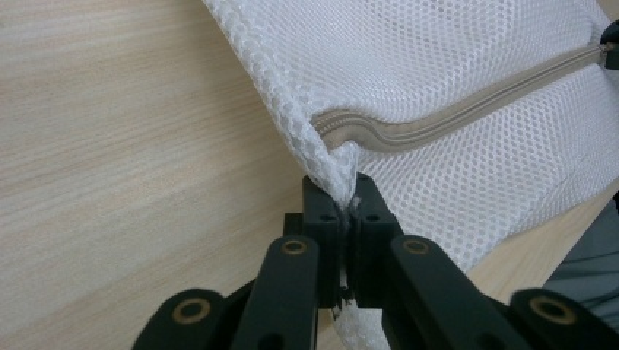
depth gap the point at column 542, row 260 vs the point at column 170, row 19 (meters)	0.038
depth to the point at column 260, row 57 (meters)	0.101
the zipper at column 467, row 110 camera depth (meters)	0.184
